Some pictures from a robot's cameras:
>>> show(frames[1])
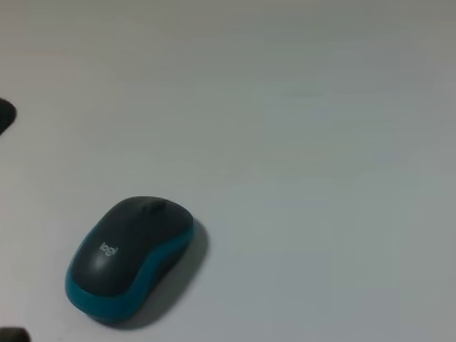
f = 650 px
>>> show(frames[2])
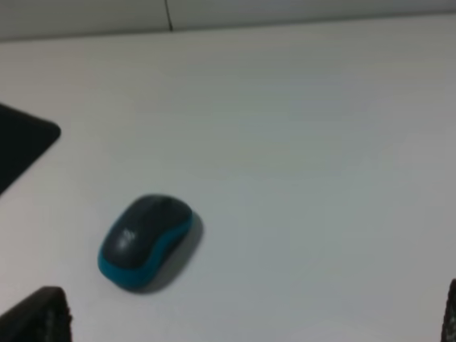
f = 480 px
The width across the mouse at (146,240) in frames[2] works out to 5.4 centimetres.
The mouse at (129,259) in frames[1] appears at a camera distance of 39.9 centimetres.
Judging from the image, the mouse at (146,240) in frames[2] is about 9.2 centimetres long.
